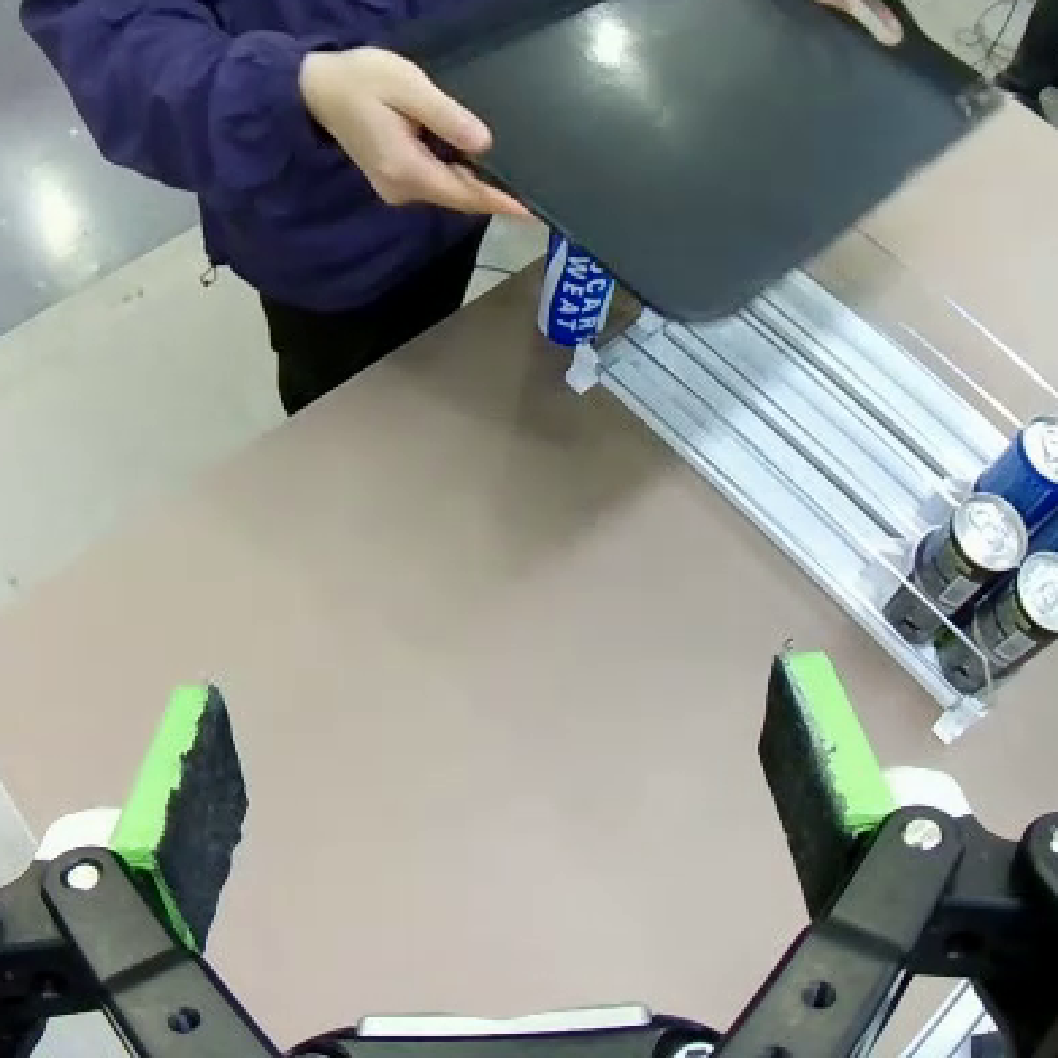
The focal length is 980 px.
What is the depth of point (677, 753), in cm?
56.5
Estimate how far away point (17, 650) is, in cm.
59.7
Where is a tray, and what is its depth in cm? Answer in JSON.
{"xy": [691, 117], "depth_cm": 60.7}
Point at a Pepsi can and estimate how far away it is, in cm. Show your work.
Pixel: (561, 301)
Endpoints: (545, 286), (609, 295)
Apparent span = √((609 - 545)² + (295 - 286)²) = 65 px
True span ≈ 4.6 cm
Depth = focal length × true span / apparent span = 980 × 4.6 / 65 = 69.4 cm
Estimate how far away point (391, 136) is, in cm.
52.7
